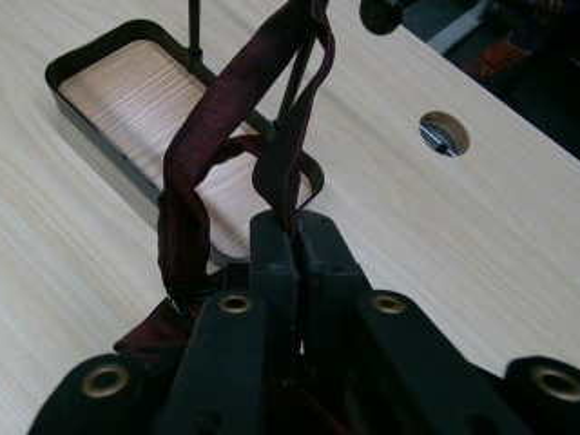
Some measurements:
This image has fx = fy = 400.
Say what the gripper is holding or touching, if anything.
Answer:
The gripper is holding a strip of dark fabric that looks like a ribbon or a tie.
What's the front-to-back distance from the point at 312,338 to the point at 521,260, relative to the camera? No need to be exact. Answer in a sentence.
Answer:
How much farther the point at 521,260 is than the point at 312,338 from the camera: 25 cm.
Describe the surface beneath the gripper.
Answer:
It is a pale tabletop with a light wood-grain pattern and a round hole in it.
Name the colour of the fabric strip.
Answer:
The fabric strip is dark red, close to maroon.
